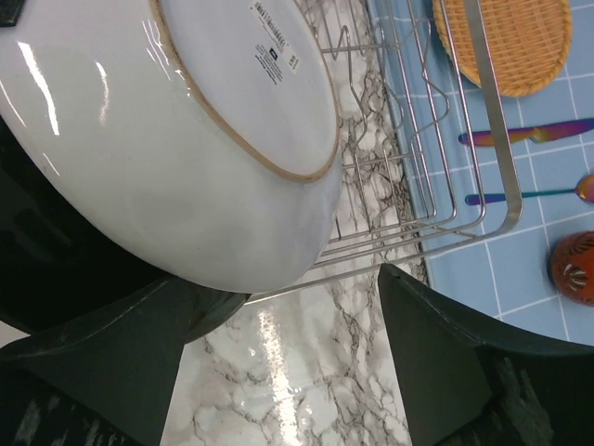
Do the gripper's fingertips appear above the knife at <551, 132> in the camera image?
No.

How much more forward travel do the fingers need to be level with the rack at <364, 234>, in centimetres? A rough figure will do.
14

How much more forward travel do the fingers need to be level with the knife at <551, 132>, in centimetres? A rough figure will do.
27

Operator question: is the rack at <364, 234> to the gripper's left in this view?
No.

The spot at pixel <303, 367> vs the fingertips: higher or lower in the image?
Lower.

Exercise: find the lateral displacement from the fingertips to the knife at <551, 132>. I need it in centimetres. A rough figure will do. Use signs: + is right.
+30

